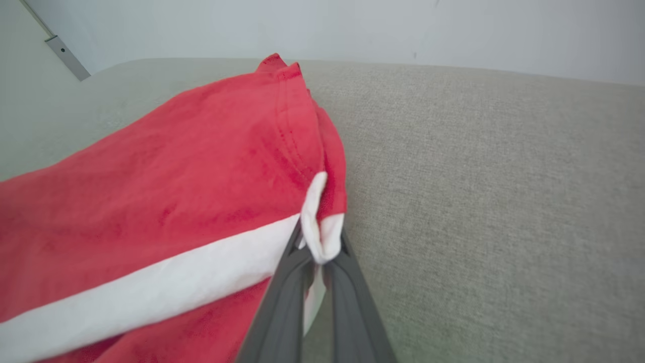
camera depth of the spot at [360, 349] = 53 millimeters
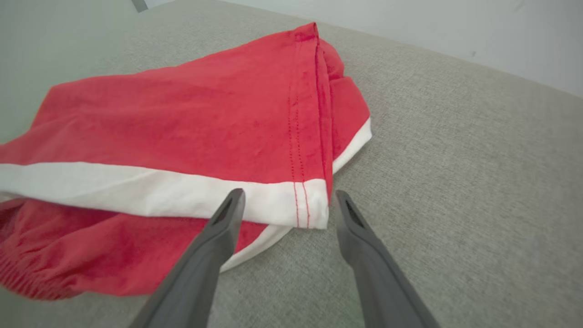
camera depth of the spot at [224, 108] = 142 millimeters
